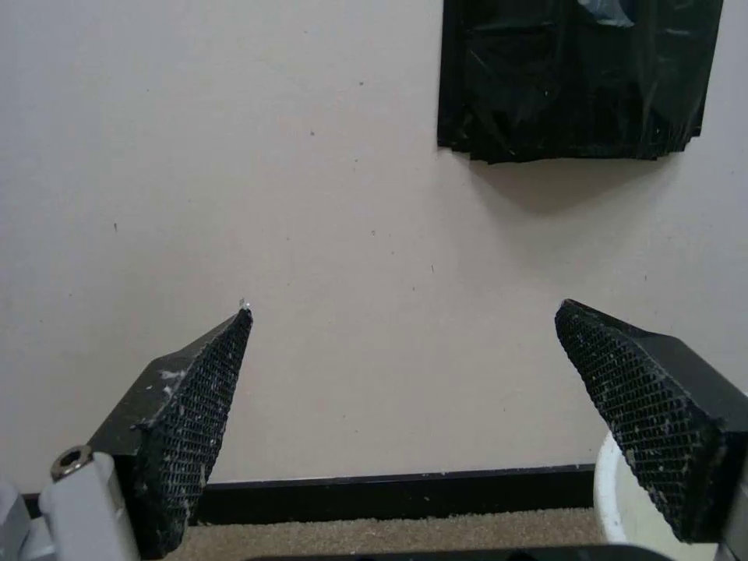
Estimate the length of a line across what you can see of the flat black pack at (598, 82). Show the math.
Physical size ≈ 31.2 cm
Endpoints: (439, 82), (707, 82)
Size in pixels = 707 - 439 = 268 px
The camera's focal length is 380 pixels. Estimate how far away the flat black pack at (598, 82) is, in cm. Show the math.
Depth = focal length * physical size / size in pixels = 380 * 31.2 / 268 = 44.2 cm
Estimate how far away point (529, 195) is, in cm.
48.3
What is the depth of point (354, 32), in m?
0.441
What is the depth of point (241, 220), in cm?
48.7
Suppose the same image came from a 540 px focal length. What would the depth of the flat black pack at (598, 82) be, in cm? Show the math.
Depth = focal length * physical size / size in pixels = 540 * 31.2 / 268 = 62.9 cm
